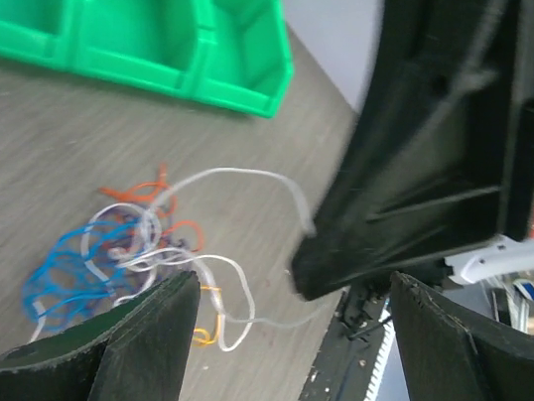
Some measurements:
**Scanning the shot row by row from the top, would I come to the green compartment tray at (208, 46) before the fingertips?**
Yes

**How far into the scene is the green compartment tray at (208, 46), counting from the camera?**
41.0 centimetres

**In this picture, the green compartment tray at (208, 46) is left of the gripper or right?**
Left

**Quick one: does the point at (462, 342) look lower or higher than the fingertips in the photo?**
Lower

